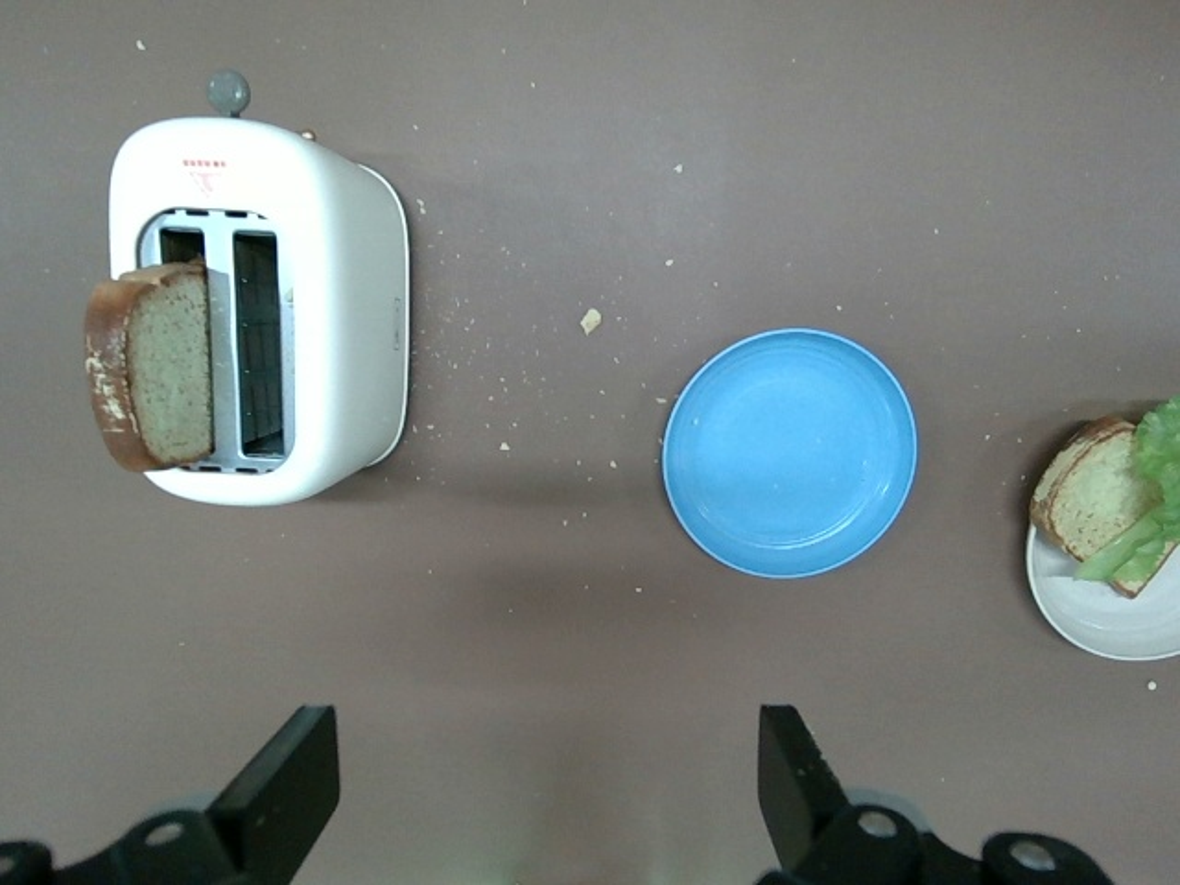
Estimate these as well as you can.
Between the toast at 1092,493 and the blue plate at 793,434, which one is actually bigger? The blue plate
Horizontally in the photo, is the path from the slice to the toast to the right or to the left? Right
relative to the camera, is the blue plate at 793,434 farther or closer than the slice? Farther
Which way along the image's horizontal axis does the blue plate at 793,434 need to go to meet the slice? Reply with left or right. Left
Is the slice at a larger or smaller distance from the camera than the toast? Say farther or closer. Closer
